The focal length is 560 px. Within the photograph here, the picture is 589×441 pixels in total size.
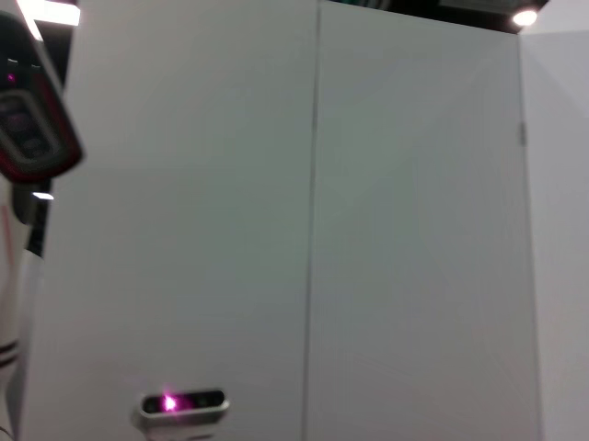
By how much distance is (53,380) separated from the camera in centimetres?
77.9

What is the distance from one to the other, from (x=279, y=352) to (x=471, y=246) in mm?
365

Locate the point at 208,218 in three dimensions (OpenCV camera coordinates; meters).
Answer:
(-0.142, -0.006, 0.858)

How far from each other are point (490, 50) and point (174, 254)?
65.6 cm

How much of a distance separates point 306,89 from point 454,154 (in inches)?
10.84

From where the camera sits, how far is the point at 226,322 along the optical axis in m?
0.84

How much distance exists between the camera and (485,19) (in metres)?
2.53

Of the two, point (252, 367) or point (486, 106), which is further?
point (486, 106)

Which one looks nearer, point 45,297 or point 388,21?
point 45,297

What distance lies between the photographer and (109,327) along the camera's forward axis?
80.6cm

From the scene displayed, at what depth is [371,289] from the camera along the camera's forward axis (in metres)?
0.89

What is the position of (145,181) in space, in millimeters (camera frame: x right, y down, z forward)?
(-235, -62, 850)

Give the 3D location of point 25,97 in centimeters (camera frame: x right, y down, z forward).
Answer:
(-15.6, -7.1, 31.9)

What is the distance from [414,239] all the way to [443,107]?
23.8cm

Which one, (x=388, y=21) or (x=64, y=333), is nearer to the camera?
(x=64, y=333)

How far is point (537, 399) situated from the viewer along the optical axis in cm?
91.0

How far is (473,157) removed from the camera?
960 mm

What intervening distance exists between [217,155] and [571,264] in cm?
56.9

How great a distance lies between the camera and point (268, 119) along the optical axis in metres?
0.90

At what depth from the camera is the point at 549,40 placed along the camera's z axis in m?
0.94

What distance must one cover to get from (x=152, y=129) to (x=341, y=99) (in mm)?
310
